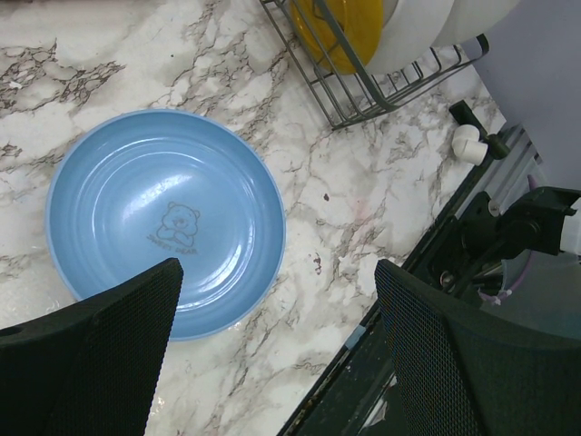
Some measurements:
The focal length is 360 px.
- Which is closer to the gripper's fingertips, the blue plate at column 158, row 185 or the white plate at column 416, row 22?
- The blue plate.
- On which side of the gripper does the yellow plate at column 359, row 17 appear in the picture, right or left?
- Right.
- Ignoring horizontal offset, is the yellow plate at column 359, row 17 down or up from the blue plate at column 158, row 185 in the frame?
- Up.
